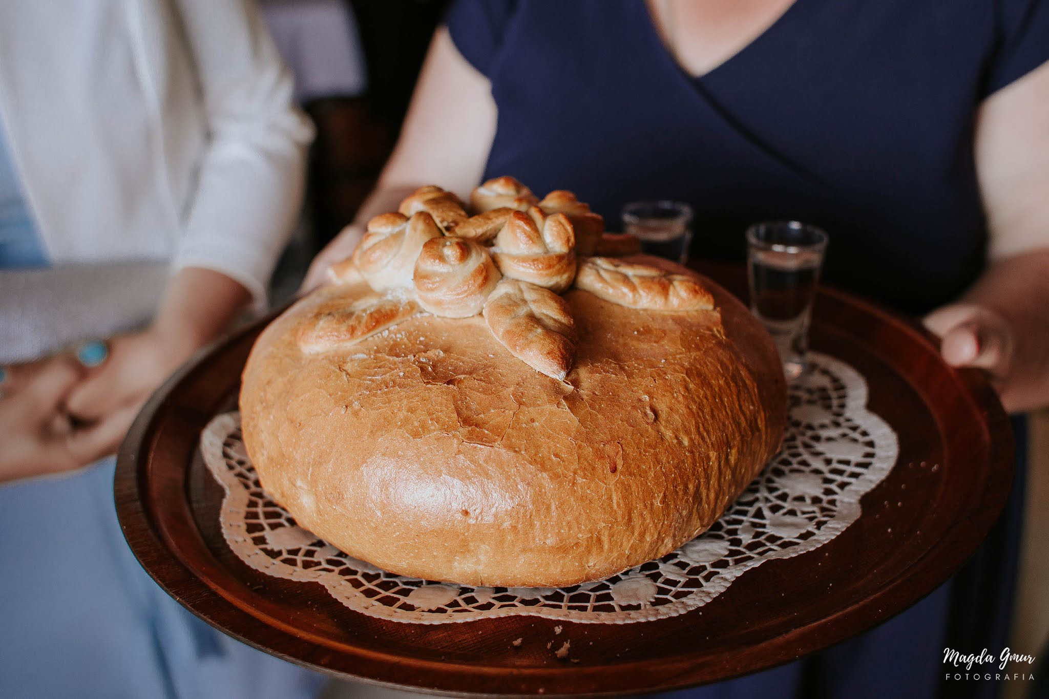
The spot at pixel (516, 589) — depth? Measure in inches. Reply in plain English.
By my estimate, the spot at pixel (516, 589) is 17.5 in from the camera.
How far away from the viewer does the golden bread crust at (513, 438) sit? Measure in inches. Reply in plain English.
The distance between the lens and the golden bread crust at (513, 438) is 16.6 in.
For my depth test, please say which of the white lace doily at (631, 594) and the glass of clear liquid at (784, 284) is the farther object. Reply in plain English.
In this photo, of the white lace doily at (631, 594) and the glass of clear liquid at (784, 284), the more distant one is the glass of clear liquid.
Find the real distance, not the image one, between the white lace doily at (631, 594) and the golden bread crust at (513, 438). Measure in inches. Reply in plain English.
The segment joining the white lace doily at (631, 594) and the golden bread crust at (513, 438) has a length of 3.7 in.
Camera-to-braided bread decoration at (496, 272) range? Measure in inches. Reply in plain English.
Seen from the camera, the braided bread decoration at (496, 272) lies at a depth of 18.3 in.
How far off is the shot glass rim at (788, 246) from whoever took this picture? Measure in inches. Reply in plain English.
The camera depth at the shot glass rim at (788, 246) is 23.7 in.
